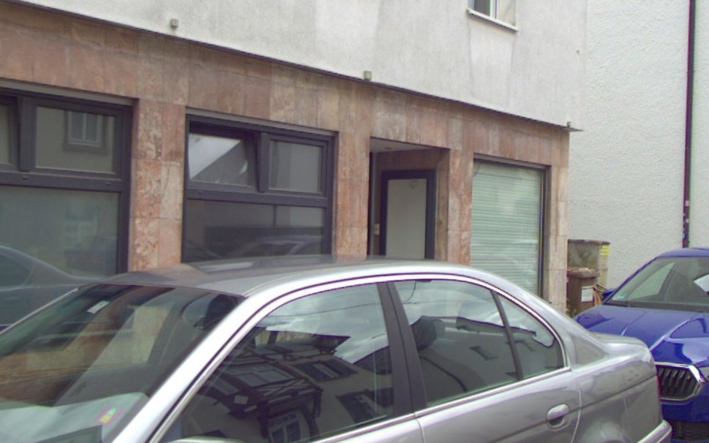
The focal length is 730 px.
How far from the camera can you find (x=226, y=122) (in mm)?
6225

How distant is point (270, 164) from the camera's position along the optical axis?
6603 mm

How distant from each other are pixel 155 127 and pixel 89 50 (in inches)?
29.4

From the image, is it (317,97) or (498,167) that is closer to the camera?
(317,97)

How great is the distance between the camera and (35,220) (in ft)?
16.8

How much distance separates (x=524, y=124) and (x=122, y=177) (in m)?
5.57

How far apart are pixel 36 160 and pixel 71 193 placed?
355 millimetres

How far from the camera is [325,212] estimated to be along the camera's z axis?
7.14 m

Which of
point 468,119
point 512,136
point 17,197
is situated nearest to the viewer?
point 17,197

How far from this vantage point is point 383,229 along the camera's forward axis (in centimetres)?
890

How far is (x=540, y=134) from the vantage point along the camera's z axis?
31.9 feet

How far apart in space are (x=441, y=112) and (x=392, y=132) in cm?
85

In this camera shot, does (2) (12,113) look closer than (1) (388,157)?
Yes

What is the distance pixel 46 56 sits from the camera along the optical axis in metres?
5.03

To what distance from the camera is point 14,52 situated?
4.86 m

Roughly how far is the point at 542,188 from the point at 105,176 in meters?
6.33

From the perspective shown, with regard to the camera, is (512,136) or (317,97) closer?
(317,97)

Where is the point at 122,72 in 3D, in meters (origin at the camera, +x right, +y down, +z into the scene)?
(-1.78, -1.10, 5.45)

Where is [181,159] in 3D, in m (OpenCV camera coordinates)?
(-1.42, -0.49, 5.84)

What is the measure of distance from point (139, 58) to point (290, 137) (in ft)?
5.53

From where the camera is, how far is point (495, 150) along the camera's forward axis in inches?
353

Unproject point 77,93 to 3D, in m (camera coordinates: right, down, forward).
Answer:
(-2.09, -0.93, 5.33)

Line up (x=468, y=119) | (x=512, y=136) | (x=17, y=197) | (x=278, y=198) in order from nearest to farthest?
(x=17, y=197) < (x=278, y=198) < (x=468, y=119) < (x=512, y=136)
